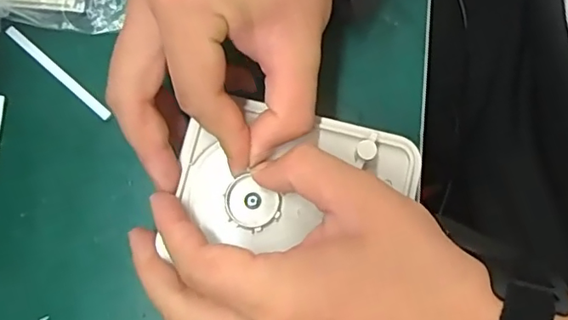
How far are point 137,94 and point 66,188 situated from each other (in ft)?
0.351

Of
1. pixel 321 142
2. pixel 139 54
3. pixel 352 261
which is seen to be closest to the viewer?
pixel 352 261

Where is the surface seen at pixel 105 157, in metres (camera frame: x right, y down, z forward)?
(-0.109, -0.002, 0.335)

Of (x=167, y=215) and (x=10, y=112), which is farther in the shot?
(x=10, y=112)

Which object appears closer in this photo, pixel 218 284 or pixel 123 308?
pixel 218 284

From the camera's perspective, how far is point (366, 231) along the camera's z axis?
0.236m

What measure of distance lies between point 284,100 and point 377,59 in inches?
4.21

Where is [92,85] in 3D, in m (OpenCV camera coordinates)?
(-0.120, -0.047, 0.340)

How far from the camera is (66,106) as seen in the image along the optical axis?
33.9 centimetres

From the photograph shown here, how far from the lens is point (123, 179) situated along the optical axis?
330 mm

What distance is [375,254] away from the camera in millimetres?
229

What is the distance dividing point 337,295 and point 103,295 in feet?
0.549

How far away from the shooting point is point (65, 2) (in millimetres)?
335

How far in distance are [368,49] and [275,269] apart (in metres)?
0.175

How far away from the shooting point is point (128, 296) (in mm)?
322

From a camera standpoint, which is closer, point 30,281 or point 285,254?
point 285,254

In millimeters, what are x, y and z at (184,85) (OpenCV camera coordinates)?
(-45, -34, 247)

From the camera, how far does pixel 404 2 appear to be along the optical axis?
0.344 meters

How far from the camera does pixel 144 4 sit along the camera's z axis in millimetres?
247

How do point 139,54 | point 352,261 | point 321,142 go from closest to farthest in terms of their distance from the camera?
point 352,261, point 139,54, point 321,142

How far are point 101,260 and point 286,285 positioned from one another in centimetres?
15.1

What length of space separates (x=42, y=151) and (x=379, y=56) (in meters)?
0.219

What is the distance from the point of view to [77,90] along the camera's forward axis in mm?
340
